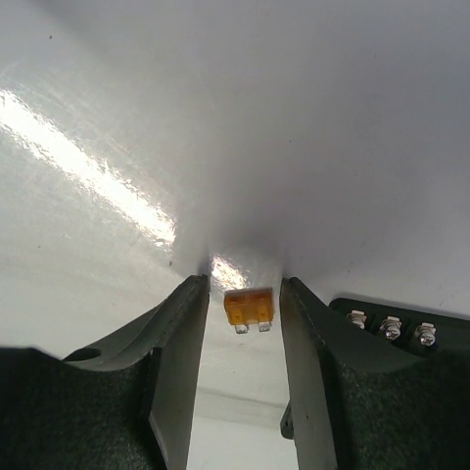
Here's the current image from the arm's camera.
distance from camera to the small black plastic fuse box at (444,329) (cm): 15.4
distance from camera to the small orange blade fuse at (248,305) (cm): 14.8
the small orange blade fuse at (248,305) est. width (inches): 0.7
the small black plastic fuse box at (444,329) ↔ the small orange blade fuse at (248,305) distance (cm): 8.0
